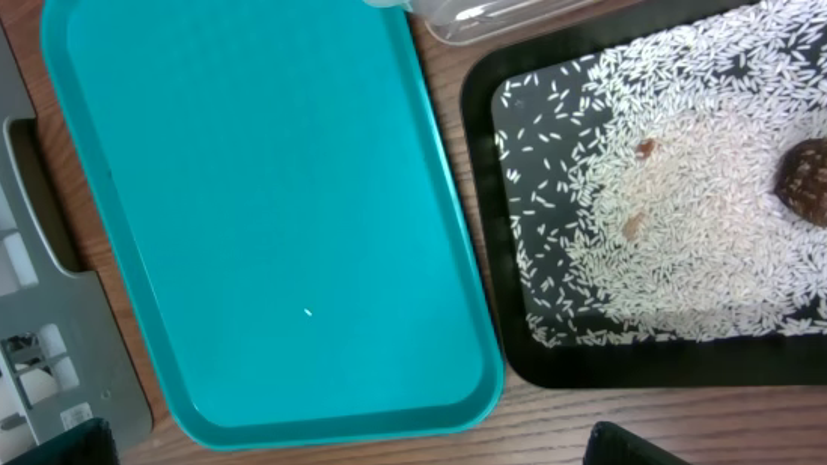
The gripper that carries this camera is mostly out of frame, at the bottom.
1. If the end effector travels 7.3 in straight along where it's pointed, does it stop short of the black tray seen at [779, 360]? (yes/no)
no
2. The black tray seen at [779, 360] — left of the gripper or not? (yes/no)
no
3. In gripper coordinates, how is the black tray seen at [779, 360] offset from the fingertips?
right: 8.8 in / down: 3.0 in / forward: 5.5 in
